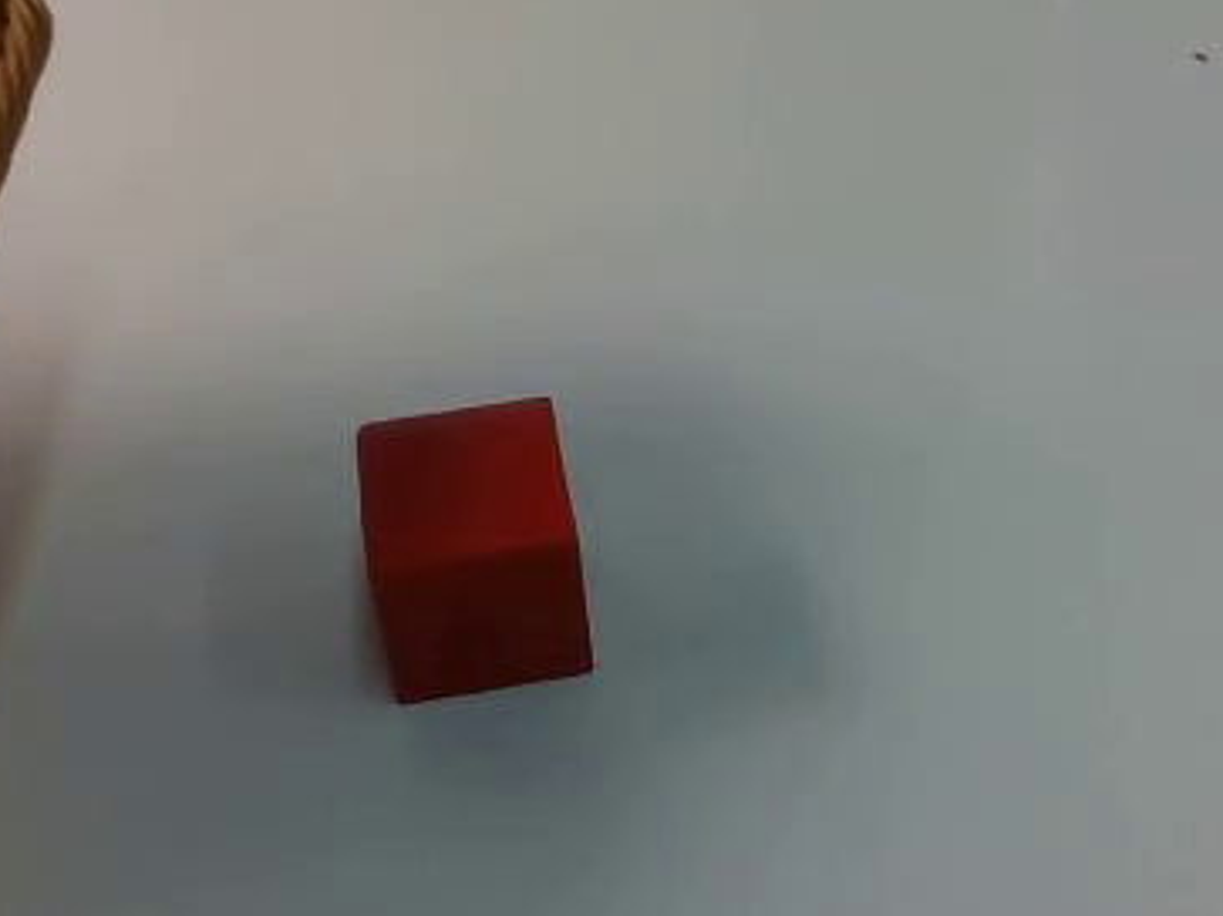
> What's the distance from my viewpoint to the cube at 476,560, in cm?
Somewhere near 46.1cm.
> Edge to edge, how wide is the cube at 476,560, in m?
I'd say 0.047m.
